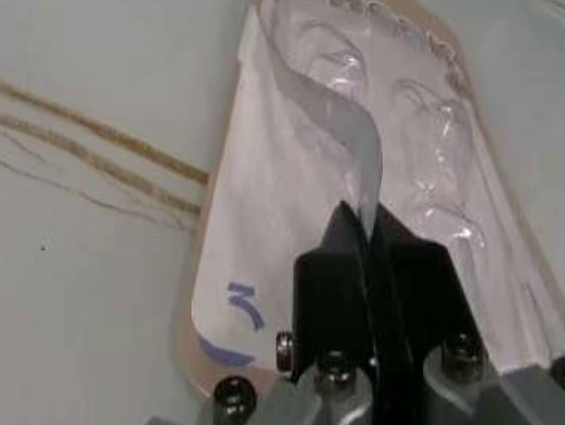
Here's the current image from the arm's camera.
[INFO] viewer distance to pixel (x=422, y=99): 7.6 inches
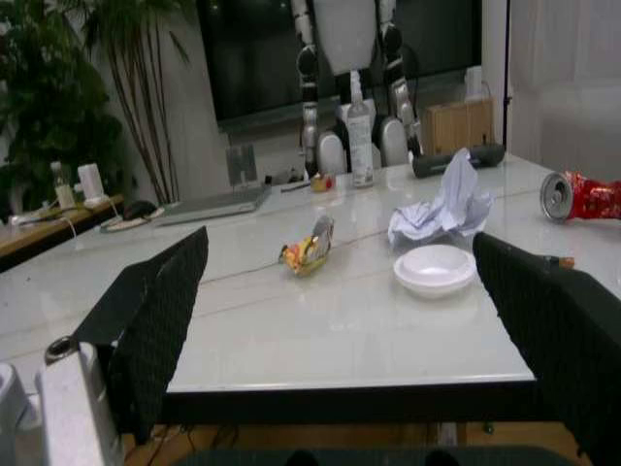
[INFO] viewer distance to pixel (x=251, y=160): 89.5 inches
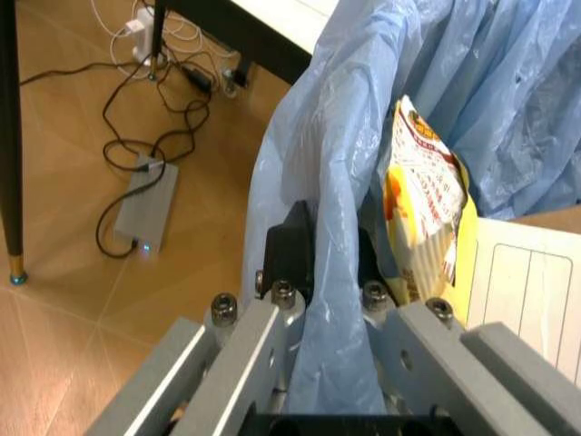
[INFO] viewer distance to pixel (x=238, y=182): 47.4 inches
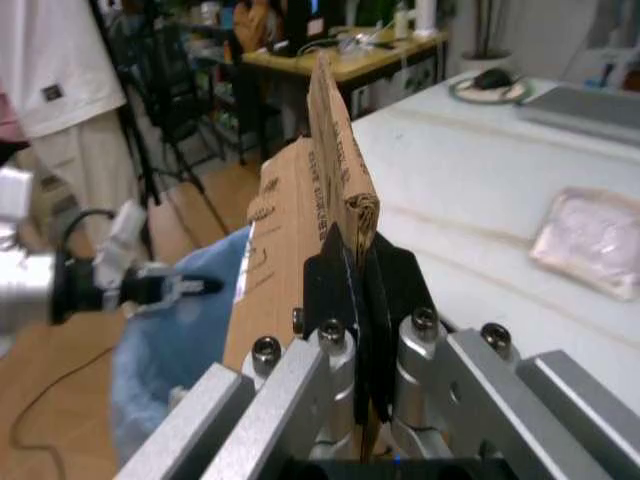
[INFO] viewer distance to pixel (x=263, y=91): 88.3 inches
